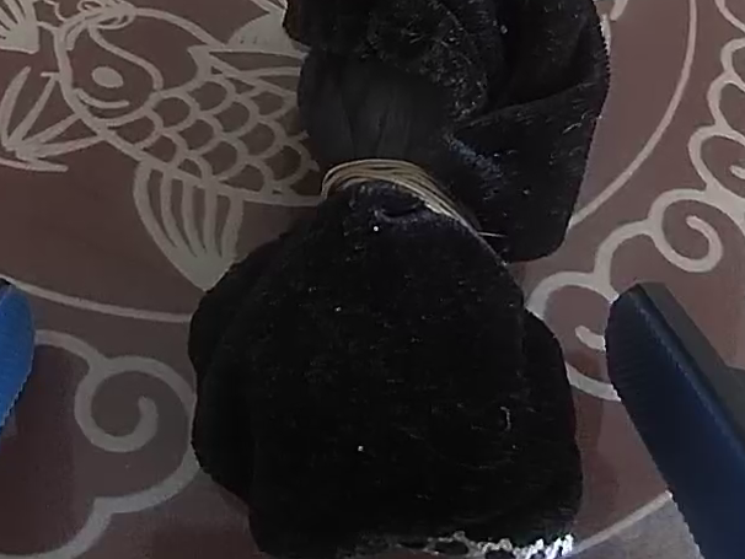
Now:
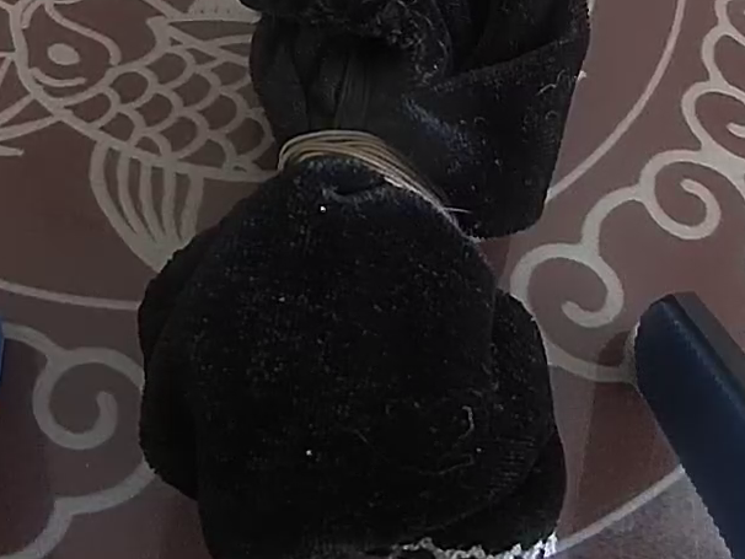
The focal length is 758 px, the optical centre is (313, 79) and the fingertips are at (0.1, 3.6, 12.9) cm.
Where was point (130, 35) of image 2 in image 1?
[173, 62]
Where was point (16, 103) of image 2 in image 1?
[61, 122]
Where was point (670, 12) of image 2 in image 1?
[680, 60]
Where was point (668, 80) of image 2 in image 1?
[676, 123]
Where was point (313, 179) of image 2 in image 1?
[365, 201]
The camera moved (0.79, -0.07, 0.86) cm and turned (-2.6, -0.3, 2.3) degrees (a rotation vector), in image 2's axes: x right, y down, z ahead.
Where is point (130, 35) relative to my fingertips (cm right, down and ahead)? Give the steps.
Match in image 1: (173, 62)
Lens distortion: small
Without the rotation = (173, 62) rotated by (2.6, 0.3, -2.3) degrees = (176, 33)
Parallax in x = 176 − 130 = 46 px
Pixels from centre = 176 − 313 = -137 px
Depth = (focal length × move right − pixels from centre × move ahead) ÷ parallax = (758 × 0.79 − (-137) × 0.86) ÷ 46 = (598.82 − (-117.82)) ÷ 46 = 716.64 ÷ 46 = 15.6 cm
Right of the camera = (x − centre x) × depth ÷ focal length = (130 − 313) × 15.6 ÷ 758 = -3.8 cm
Down from the camera = (y − centre y) × depth ÷ focal length = (35 − 79) × 15.6 ÷ 758 = -0.9 cm
From the fingertips = (right, down, depth) − fingertips = (-3.8, -0.9, 15.6) − (0.1, 3.6, 12.9) = (-3.9, -4.5, 2.7) cm
If I closed now, would that point be between the fingertips? no
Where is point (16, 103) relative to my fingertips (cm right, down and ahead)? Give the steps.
Match in image 1: (61, 122)
Lens distortion: too large to triangulate
Depth by eye ≈ 14.0 cm
Right of the camera ≈ -5.8 cm
Down from the camera ≈ 0.5 cm
From the fingertips = (right, down, depth) − fingertips = (-5.8, 0.5, 14.0) − (0.1, 3.6, 12.9) = (-5.9, -3.1, 1.1) cm
If I closed now, would that point be between the fingertips? no
